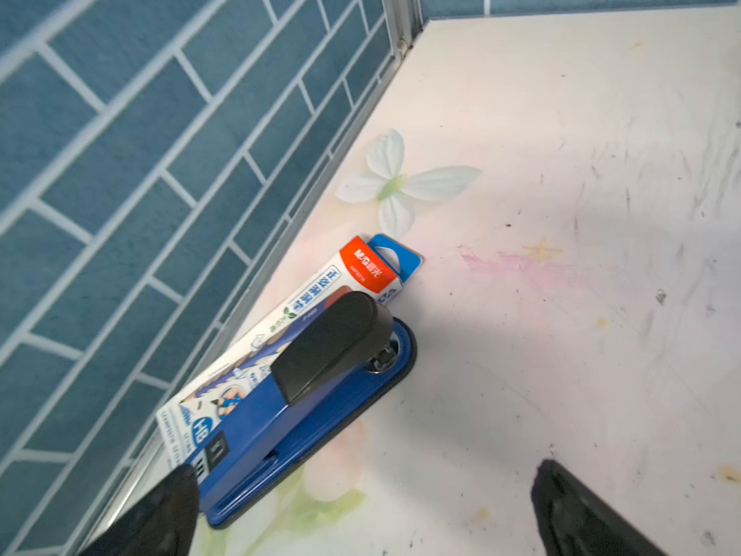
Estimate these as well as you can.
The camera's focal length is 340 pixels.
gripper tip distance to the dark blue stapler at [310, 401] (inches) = 3.6
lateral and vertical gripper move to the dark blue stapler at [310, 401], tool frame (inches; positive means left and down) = (1.1, 2.0)
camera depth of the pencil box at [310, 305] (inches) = 9.6
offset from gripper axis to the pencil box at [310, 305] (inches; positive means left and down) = (1.6, 1.6)
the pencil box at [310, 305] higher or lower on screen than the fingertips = higher
